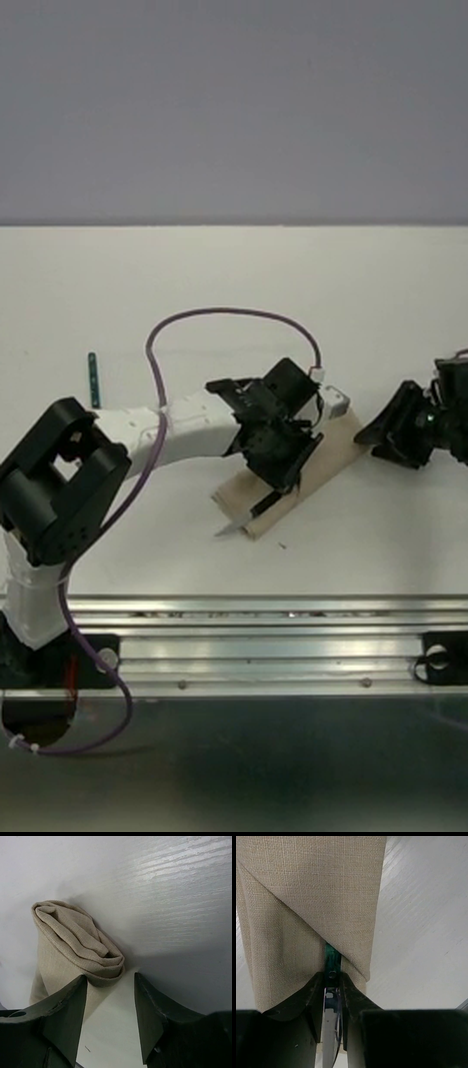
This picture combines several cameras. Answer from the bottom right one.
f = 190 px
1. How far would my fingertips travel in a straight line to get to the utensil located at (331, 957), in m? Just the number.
0.022
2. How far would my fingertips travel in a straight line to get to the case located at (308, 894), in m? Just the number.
0.069
